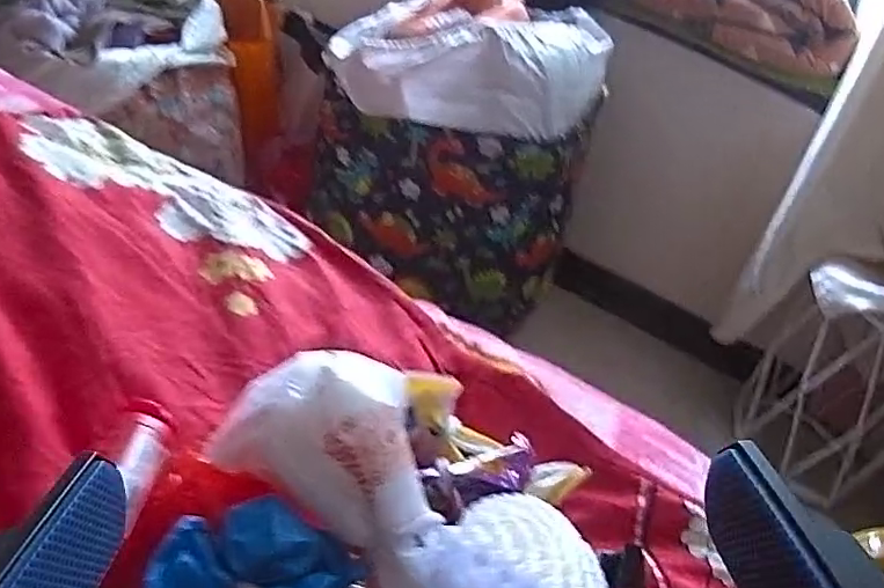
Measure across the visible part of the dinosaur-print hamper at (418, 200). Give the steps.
True size ~ 49.9 cm
Edge pixels: (312, 186), (566, 221)
Apparent size = sqrt((566 - 312)**2 + (221 - 186)**2) = 256 px
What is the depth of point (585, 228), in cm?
161.8
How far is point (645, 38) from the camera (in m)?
1.418
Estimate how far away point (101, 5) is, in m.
1.302
